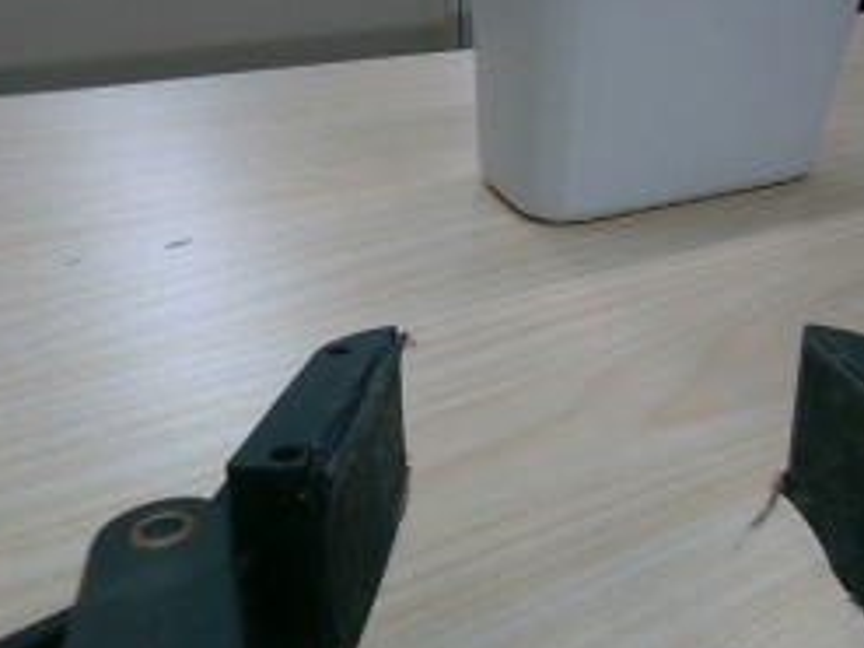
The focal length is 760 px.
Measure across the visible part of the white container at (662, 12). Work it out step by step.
Actual size: about 13.8 cm
Edge pixels: (477, 63), (837, 63)
Size in the image = 837 - 477 = 360 px
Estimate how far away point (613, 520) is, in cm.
16.4
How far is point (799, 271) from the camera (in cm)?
26.0
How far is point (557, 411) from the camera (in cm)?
19.3
